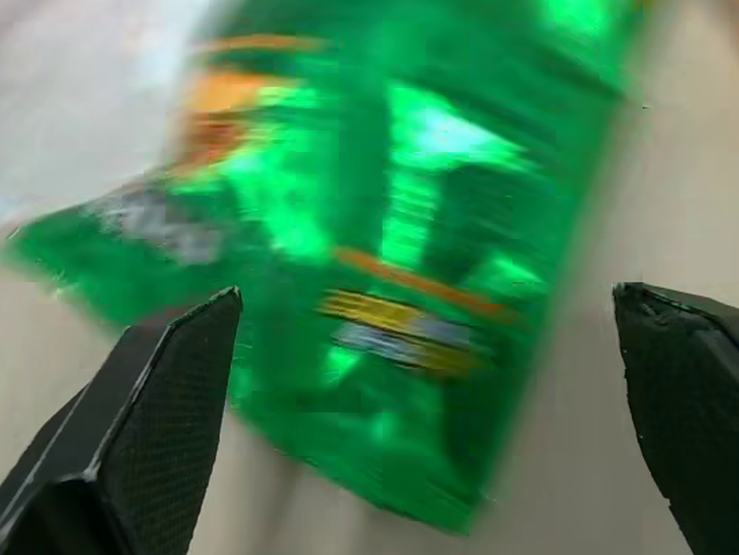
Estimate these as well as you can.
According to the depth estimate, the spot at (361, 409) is 110 mm from the camera.
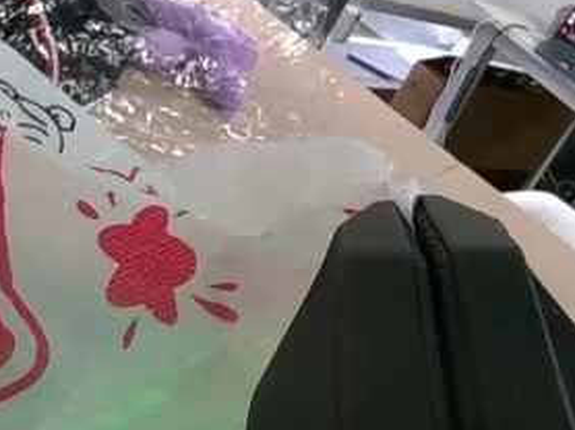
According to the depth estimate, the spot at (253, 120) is 539 mm from the camera.
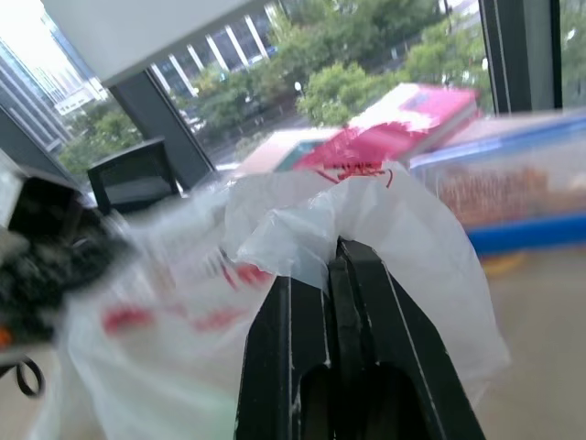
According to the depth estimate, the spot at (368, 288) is 69 mm from the camera.
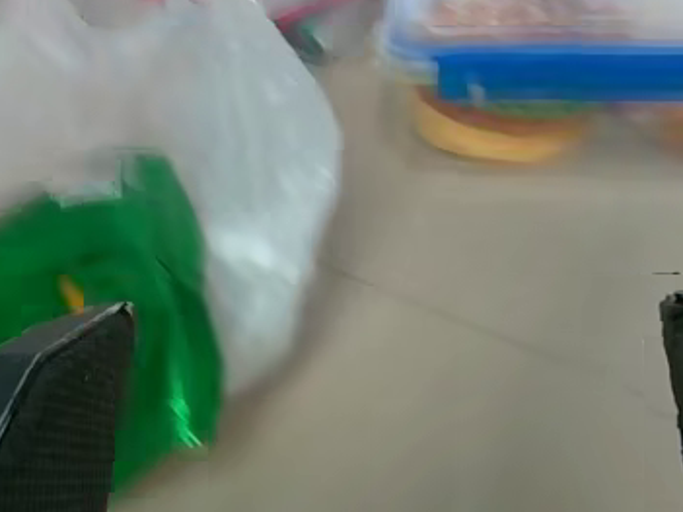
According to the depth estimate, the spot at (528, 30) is 330 mm from the camera.
